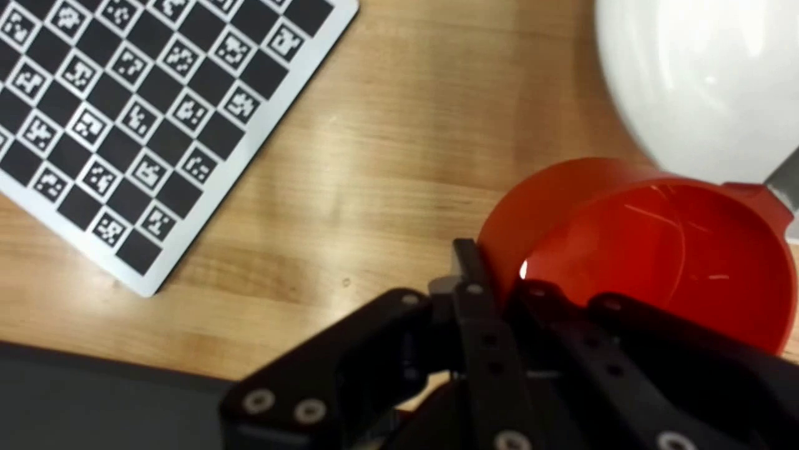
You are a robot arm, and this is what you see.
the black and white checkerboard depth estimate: 25 cm
